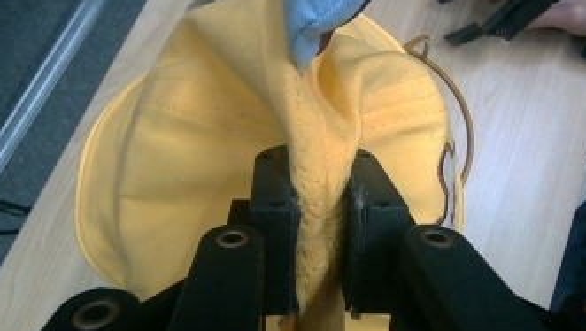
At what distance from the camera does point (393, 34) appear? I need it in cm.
50.6 centimetres
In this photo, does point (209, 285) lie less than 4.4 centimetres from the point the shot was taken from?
no
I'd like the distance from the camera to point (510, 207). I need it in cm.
44.8 centimetres
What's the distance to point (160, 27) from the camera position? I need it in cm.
52.7 centimetres
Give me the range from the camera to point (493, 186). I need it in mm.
455 millimetres
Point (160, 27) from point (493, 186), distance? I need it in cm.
47.6 centimetres
